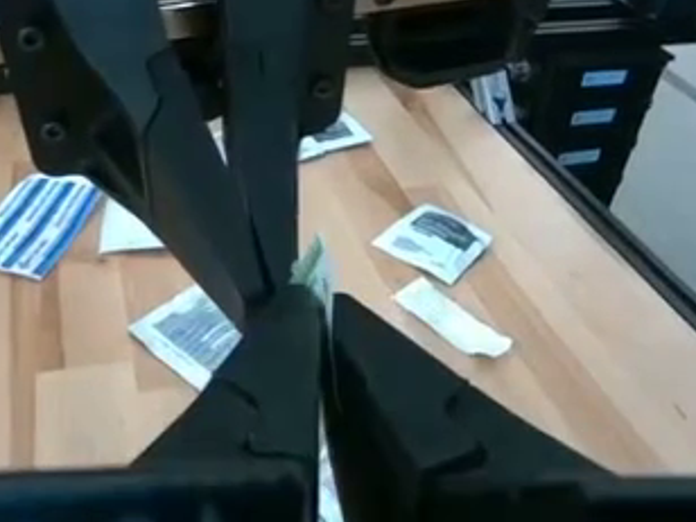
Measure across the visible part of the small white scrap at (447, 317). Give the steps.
Actual size ≈ 5.7 cm
Edge pixels: (406, 288), (500, 355)
Apparent size = √((500 − 406)² + (355 − 288)²) = 115 px
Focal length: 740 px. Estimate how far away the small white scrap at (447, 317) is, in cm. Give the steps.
Distance = focal length × actual size ÷ apparent size = 740 × 5.7 ÷ 115 = 36.7 cm
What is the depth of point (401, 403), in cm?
7.1
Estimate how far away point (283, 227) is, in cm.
11.7
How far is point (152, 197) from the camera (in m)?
0.13
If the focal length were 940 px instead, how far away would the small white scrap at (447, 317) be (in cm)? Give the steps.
Distance = focal length × actual size ÷ apparent size = 940 × 5.7 ÷ 115 = 46.6 cm
